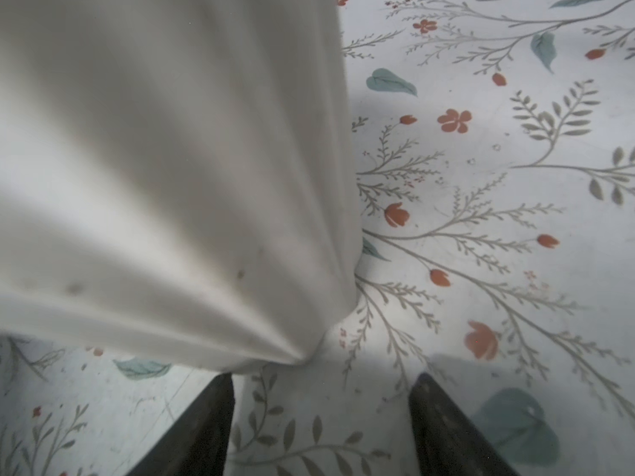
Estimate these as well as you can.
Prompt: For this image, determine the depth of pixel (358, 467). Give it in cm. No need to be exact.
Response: 9 cm

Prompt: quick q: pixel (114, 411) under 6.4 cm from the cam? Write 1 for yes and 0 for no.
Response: 0

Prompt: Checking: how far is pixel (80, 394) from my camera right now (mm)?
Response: 121 mm

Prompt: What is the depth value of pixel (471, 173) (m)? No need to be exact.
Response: 0.13 m

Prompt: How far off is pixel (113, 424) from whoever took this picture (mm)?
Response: 114 mm

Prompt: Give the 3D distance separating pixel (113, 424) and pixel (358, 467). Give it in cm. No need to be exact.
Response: 9 cm

